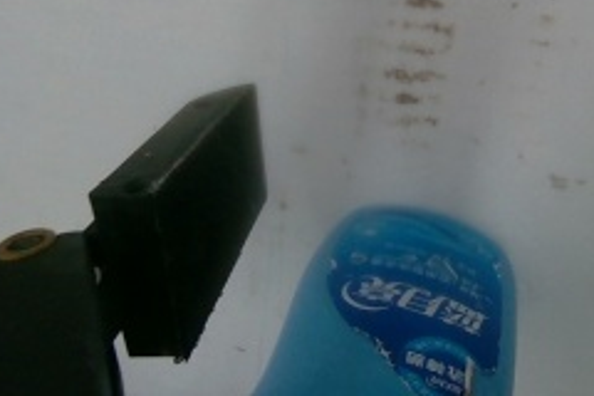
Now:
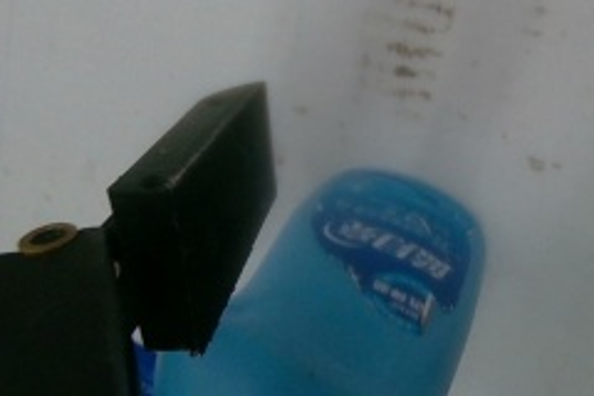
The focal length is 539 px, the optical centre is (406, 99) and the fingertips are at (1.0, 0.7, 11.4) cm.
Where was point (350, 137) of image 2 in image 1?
[355, 173]
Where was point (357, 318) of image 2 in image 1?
out of view
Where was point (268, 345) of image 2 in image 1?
out of view
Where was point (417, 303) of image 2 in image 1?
[456, 372]
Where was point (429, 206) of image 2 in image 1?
[450, 244]
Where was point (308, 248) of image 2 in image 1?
[328, 319]
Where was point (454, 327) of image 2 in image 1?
[499, 391]
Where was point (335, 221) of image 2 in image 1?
[353, 280]
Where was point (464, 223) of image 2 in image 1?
[489, 256]
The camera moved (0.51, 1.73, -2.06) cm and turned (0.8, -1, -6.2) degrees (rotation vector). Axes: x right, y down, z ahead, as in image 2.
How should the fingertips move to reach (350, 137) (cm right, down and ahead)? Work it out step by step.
Match in image 1: (355, 173)
Lens distortion: small
Corrected for the turn = (355, 173) rotated by (-0.8, 1, 6.2) degrees = (356, 175)
Parallax in y = 175 - 137 = 38 px
Pixels from centre = 175 - 99 = 76 px
Depth = (focal length · move down - pixels from centre · move ahead) / parallax = (539 · 1.73 - 76 · (-2.06)) / 38 = (932.47 - (-156.56)) / 38 = 1089.03 / 38 = 28.7 cm
Right of the camera = (x - centre x) · depth / focal length = (350 - 406) · 28.7 / 539 = -3.0 cm
Down from the camera = (y - centre y) · depth / focal length = (137 - 99) · 28.7 / 539 = 2.0 cm
From the fingertips = (right, down, depth) - fingertips = (-3.0, 2.0, 28.7) - (1.0, 0.7, 11.4) = (-4.0, 1.3, 17.3) cm
Between the fingers? no
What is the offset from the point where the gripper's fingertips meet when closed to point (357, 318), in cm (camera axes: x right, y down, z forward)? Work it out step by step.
Match in image 1: out of view, so can't triangulate
Depth ≈ 16.8 cm
Right of the camera = (x - centre x) · depth / focal length = (357 - 406) · 16.8 / 539 = -1.5 cm
Down from the camera = (y - centre y) · depth / focal length = (318 - 99) · 16.8 / 539 = 6.8 cm
From the fingertips = (right, down, depth) - fingertips = (-1.5, 6.8, 16.8) - (1.0, 0.7, 11.4) = (-2.5, 6.1, 5.4) cm
Between the fingers? no
